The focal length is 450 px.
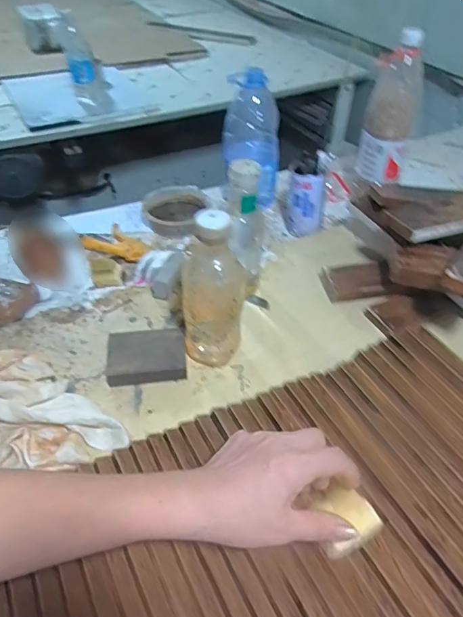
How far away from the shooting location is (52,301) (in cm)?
69.0

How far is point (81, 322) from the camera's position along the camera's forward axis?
25.56 inches

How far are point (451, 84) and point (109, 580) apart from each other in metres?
1.32

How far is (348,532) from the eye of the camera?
1.099 feet

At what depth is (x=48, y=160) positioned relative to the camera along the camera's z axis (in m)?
1.20

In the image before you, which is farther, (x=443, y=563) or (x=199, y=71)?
(x=199, y=71)

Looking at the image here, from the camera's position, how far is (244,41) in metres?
1.60

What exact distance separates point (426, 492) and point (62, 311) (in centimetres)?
51.9

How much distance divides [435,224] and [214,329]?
0.35 metres

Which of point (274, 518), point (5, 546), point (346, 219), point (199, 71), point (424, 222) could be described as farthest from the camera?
point (199, 71)

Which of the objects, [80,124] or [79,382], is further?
[80,124]

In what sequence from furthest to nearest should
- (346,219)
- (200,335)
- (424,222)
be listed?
1. (346,219)
2. (424,222)
3. (200,335)

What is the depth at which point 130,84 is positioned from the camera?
135.5cm

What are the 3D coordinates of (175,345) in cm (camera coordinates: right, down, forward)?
(-7.2, 4.7, 57.5)

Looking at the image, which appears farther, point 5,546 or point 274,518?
point 274,518

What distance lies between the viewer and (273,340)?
2.092 ft

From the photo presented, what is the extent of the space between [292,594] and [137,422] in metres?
0.25

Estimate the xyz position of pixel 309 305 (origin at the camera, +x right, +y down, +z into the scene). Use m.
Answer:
(0.118, -0.004, 0.675)

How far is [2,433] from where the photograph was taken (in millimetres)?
489

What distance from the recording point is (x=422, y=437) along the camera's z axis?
0.47 meters

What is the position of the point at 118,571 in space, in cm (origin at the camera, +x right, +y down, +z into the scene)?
(-9.4, 21.8, 36.9)

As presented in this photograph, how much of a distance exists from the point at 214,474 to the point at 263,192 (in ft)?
2.07

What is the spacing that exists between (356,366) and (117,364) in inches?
11.55
